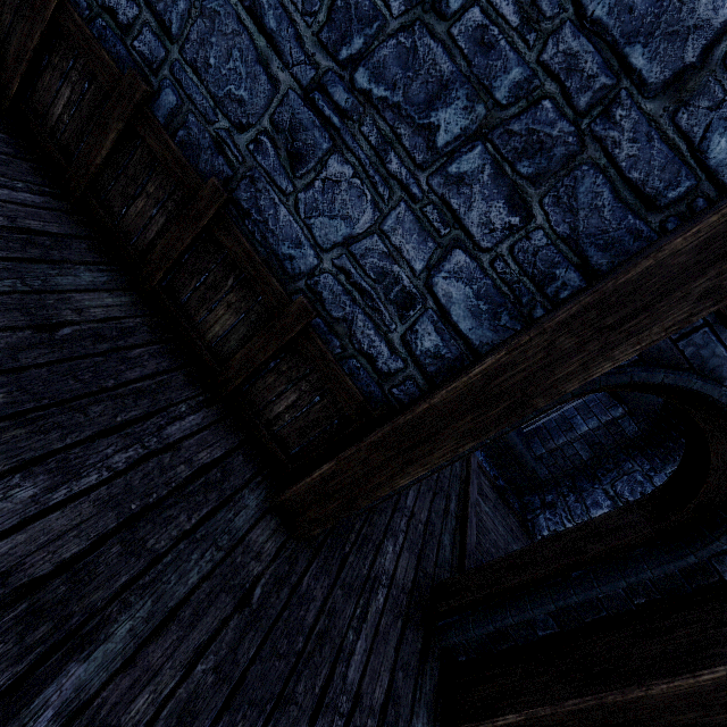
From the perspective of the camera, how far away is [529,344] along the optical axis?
1917 millimetres

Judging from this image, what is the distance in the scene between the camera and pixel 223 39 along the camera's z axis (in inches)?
91.9

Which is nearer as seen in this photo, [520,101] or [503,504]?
[520,101]

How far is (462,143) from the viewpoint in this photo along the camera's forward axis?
205 centimetres

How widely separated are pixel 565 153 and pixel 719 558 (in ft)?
8.89

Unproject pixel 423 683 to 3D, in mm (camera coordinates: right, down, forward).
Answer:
(464, 2486, 2826)

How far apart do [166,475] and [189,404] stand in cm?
58

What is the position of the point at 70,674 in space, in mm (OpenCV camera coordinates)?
(-1164, 1236, 1446)

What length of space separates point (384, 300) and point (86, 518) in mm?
1987

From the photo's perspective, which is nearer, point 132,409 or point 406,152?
point 406,152

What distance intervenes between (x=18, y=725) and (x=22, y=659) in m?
0.20

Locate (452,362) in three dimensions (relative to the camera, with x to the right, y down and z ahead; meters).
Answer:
(0.57, 0.00, 2.32)

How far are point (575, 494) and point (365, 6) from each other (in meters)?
7.65

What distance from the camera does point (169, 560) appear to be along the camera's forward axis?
1.96 meters

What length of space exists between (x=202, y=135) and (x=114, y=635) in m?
2.93

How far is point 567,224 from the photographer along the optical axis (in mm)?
1979

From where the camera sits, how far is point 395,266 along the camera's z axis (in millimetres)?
2305

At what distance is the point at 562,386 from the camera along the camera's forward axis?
6.27 feet

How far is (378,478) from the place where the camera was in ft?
7.74

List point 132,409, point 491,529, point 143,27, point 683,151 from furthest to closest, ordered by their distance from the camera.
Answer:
point 491,529, point 143,27, point 132,409, point 683,151

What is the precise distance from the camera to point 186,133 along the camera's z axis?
2549 mm

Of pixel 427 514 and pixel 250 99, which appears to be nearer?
pixel 250 99

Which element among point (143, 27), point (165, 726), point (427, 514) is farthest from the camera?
point (427, 514)
